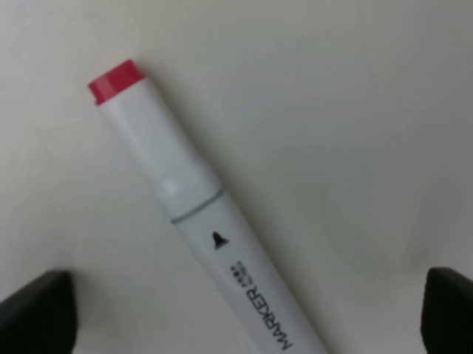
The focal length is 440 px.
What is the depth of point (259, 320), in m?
0.118
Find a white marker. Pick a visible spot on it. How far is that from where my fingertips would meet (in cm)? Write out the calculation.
Where the fingertips would meet: pixel (253, 294), depth ≈ 12.0 cm
White marker: pixel (200, 214), depth ≈ 10.7 cm
Forward = object depth − fingertip depth = 10.7 − 12.0 = -1.3 cm
Right of the fingertips ≈ -1.3 cm
Down from the fingertips ≈ -2.3 cm
Total distance = √(forward² + right² + down²) = √((-1.3)² + (-1.3)² + (-2.3)²) = 2.9 cm
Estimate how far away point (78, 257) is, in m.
0.118
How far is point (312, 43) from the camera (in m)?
0.115
